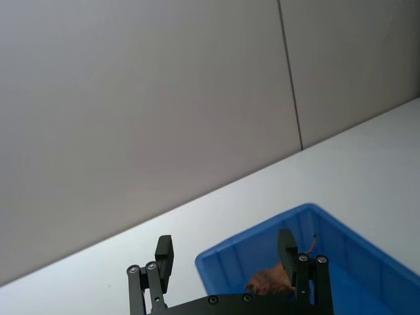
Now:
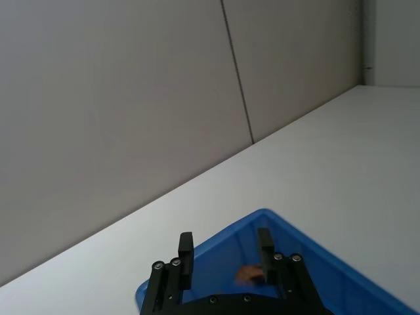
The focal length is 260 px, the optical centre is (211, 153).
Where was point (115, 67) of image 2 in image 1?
[183, 74]
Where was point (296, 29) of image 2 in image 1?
[353, 39]
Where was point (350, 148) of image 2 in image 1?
[405, 159]
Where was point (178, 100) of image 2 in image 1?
[235, 104]
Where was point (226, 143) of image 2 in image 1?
[276, 147]
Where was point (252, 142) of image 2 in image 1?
[302, 148]
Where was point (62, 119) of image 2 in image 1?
[139, 116]
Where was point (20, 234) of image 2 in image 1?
[99, 209]
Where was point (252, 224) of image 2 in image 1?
[298, 215]
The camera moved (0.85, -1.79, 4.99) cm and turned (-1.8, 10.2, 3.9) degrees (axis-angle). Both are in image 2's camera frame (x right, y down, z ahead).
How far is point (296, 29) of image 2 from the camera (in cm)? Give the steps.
Same point in image 1: (353, 39)
Lens distortion: small
With the camera's turn undone = (353, 39) rotated by (1.8, -10.2, -3.9) degrees = (292, 31)
Parallax in x = 292 - 296 = -4 px, too small to triangulate
Depth by eye: about 59.6 cm
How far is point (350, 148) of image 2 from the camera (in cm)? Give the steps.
Same point in image 1: (405, 159)
Lens distortion: small
With the camera's turn undone = (405, 159) rotated by (1.8, -10.2, -3.9) degrees = (341, 140)
Parallax in x = 341 - 350 = -9 px, too small to triangulate
Depth by eye: about 50.2 cm
